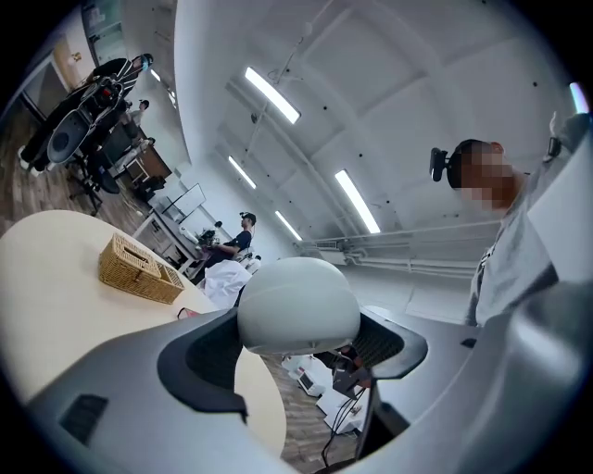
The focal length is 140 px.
is the point at (204, 121) closer than 200 centimeters to the camera
Write 1 for yes and 0 for no.
0
is the point at (394, 232) closer than 400 centimeters to the camera
Write 1 for yes and 0 for no.
1
is the point at (362, 217) closer than 500 centimeters to the camera
Write 1 for yes and 0 for no.
1
is the point at (384, 285) closer than 400 centimeters to the camera
Write 1 for yes and 0 for no.
1
is the point at (349, 180) closer than 250 centimeters to the camera
Write 1 for yes and 0 for no.
1
is the point at (278, 195) closer than 900 centimeters to the camera
Write 1 for yes and 0 for no.
1
Please compute the straight-line distance between the point at (275, 136) and the point at (384, 285). Use cm.
416 centimeters
How far into the scene is the point at (275, 136), counting from the camera (cm)?
279 centimeters
